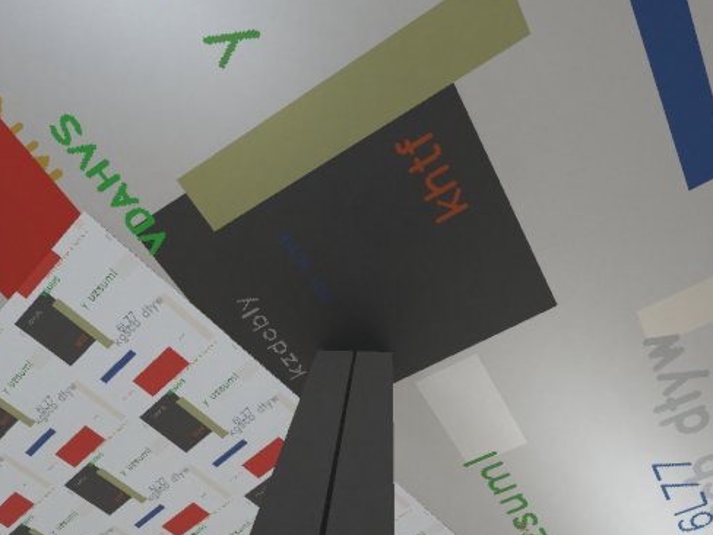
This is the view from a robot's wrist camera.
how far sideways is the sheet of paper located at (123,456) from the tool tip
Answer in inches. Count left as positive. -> 3.6
